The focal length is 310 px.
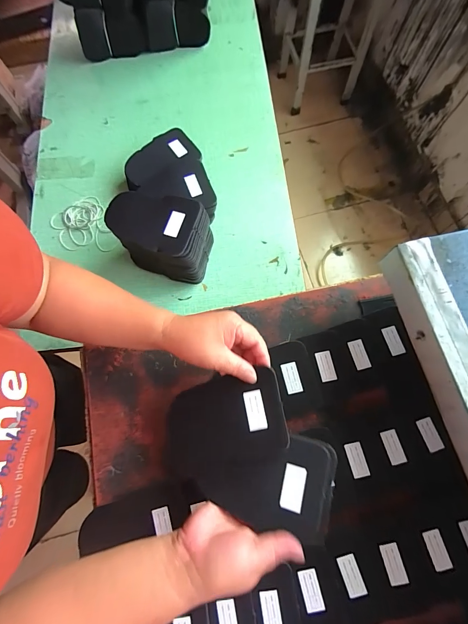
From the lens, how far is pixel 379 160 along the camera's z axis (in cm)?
145.9

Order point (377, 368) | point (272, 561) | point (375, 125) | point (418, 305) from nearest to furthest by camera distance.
point (272, 561) < point (418, 305) < point (377, 368) < point (375, 125)

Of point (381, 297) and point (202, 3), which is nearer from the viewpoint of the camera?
point (381, 297)

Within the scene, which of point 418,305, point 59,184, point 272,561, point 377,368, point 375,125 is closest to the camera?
point 272,561

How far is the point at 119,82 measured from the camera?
682 millimetres

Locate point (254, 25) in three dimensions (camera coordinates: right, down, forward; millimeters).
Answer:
(52, -721, 749)

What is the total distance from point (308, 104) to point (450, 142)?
0.686m

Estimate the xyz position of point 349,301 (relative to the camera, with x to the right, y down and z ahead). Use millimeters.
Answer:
(176, -17, 474)

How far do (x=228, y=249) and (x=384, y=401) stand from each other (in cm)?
36.2

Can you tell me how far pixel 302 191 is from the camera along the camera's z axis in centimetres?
144.9

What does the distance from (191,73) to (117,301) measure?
63.4 cm

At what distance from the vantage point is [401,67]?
4.307 feet

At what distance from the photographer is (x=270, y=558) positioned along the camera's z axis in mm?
295

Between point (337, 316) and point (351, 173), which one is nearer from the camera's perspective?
point (337, 316)

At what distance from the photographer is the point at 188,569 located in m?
0.288

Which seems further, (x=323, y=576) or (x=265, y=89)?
(x=265, y=89)

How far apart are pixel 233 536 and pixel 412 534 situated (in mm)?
236

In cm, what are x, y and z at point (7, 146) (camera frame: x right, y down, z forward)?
(-116.1, -85.4, 150.6)

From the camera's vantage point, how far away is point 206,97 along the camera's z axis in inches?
26.27

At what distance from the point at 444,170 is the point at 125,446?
4.974 ft

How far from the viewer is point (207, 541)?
0.990 feet

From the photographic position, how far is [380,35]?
1.342 metres

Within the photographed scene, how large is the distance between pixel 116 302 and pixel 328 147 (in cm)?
152.4
